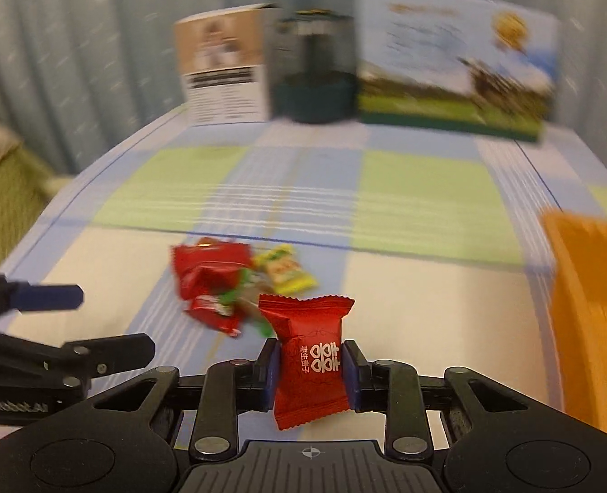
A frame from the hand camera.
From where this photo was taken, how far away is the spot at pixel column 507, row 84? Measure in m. Roughly 0.356 meters.
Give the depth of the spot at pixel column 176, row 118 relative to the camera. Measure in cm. Estimated at 56.9 centimeters.
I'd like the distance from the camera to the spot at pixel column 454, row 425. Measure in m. Estimated at 0.069 meters.
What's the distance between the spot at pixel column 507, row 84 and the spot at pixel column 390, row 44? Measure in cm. Straight line: 16.7 centimeters.
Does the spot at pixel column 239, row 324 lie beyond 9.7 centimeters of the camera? Yes.
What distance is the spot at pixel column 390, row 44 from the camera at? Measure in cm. About 37.4 centimeters.
